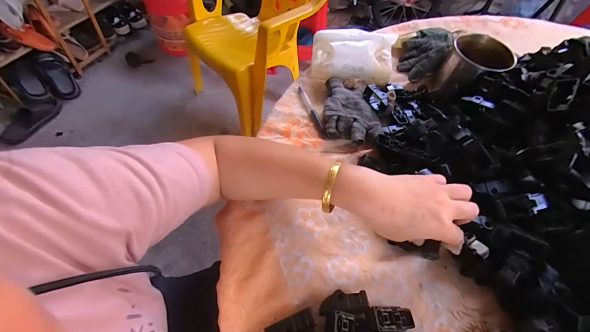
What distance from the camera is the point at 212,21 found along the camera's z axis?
1.31 meters

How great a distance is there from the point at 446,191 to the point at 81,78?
1730 millimetres

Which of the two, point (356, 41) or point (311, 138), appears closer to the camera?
point (311, 138)

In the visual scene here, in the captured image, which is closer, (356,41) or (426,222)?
(426,222)

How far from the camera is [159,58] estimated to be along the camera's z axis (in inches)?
64.24

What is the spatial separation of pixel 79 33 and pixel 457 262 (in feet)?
5.94

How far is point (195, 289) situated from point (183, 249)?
705mm

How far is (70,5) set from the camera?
136.4 cm

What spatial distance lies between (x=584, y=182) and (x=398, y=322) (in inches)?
9.97

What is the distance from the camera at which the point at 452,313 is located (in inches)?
12.55

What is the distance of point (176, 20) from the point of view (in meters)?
1.53

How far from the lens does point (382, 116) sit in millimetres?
478

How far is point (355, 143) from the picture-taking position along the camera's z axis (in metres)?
0.44

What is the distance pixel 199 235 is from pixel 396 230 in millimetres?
970

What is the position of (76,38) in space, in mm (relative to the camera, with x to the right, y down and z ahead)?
(-1072, -627, 1435)

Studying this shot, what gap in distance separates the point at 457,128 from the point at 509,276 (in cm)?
18.1

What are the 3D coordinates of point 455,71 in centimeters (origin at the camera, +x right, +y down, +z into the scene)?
(26.6, -15.7, 48.6)

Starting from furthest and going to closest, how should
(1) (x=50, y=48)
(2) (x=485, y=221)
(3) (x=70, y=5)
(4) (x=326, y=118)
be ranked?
1. (3) (x=70, y=5)
2. (1) (x=50, y=48)
3. (4) (x=326, y=118)
4. (2) (x=485, y=221)

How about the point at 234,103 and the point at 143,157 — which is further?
the point at 234,103

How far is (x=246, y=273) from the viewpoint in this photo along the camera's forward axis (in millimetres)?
329

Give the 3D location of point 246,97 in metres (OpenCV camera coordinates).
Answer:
(-0.201, -0.285, 1.226)

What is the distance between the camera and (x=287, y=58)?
1.31 m

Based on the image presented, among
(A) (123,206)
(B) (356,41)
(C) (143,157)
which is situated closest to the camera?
(A) (123,206)
